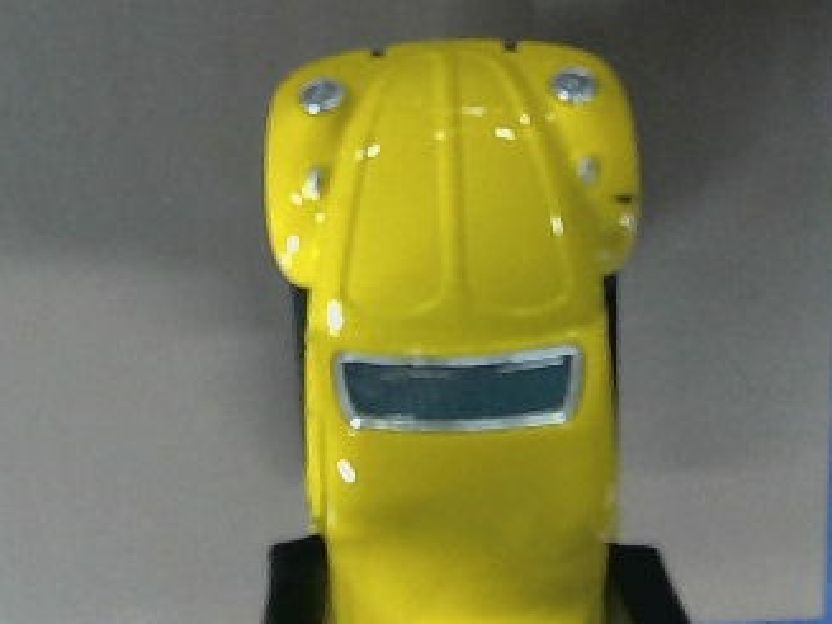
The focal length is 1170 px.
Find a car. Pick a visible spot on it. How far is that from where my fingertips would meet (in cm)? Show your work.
Where the fingertips would meet: at (477, 604), depth ≈ 16.0 cm
Car: at (450, 178), depth ≈ 13.9 cm
Forward = object depth − fingertip depth = 13.9 − 16.0 = -2.1 cm
Right of the fingertips ≈ -0.5 cm
Down from the fingertips ≈ -5.8 cm
Straight-line distance = √(forward² + right² + down²) = √((-2.1)² + (-0.5)² + (-5.8)²) = 6.2 cm
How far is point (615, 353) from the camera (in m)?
0.18
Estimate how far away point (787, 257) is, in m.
0.21
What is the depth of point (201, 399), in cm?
22.6
